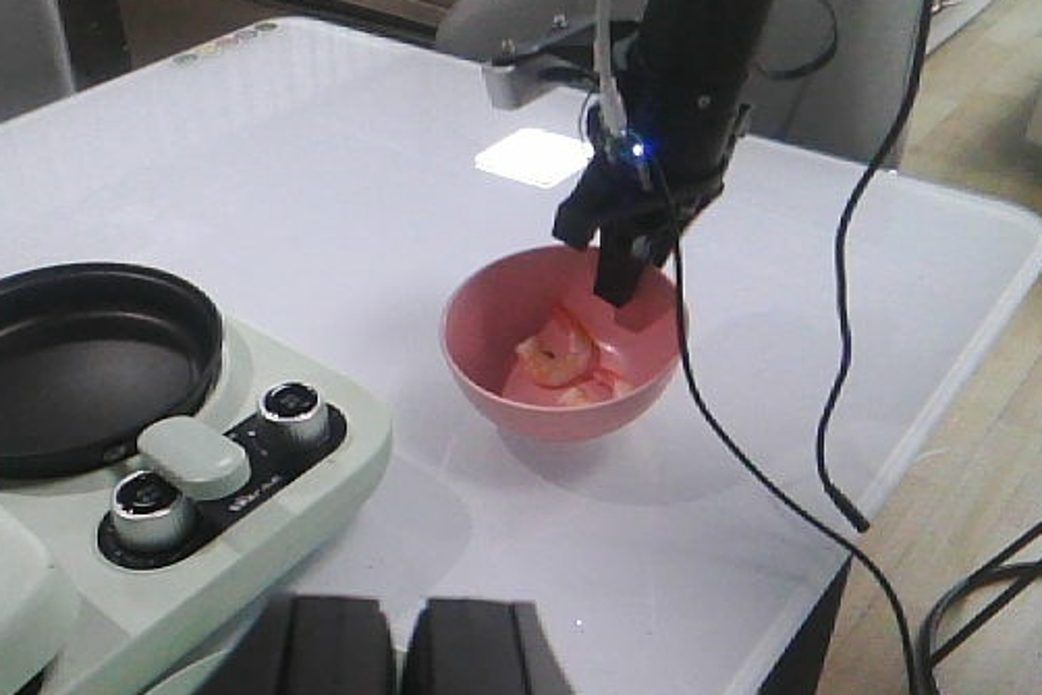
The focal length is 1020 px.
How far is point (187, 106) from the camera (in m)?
0.957
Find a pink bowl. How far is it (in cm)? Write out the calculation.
Pixel: (501, 308)
Edges: (443, 342), (677, 342)
Size in pixels = 677 − 443 = 234 px
Actual size ≈ 13.0 cm
Depth = focal length × actual size ÷ size in pixels = 1020 × 13.0 ÷ 234 = 56.7 cm
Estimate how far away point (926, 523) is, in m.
1.635
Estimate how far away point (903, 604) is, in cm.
151.2
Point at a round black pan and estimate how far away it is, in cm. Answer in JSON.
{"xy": [36, 376], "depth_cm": 55.2}
